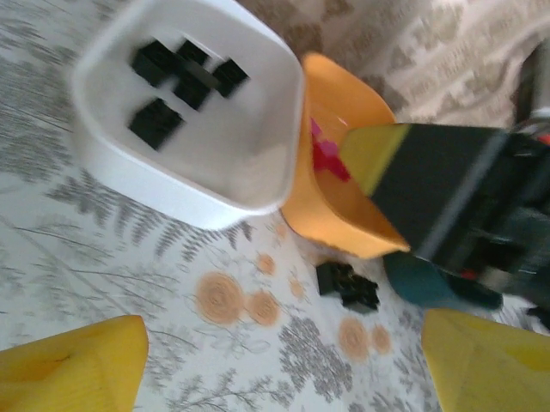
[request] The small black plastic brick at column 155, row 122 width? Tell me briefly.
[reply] The estimated width of the small black plastic brick at column 155, row 122 is 2.9 cm.
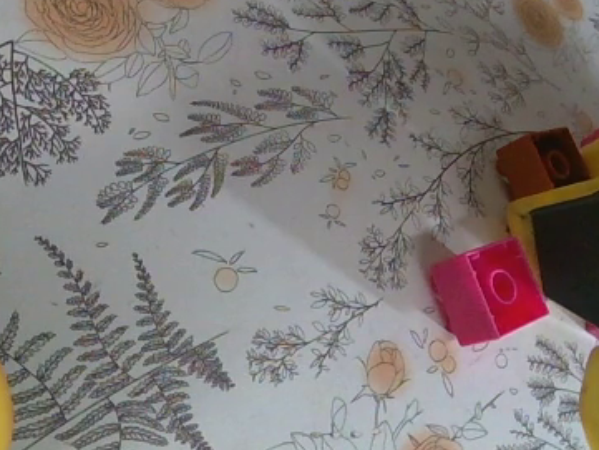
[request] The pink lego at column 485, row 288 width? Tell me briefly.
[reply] The estimated width of the pink lego at column 485, row 288 is 3.7 cm.
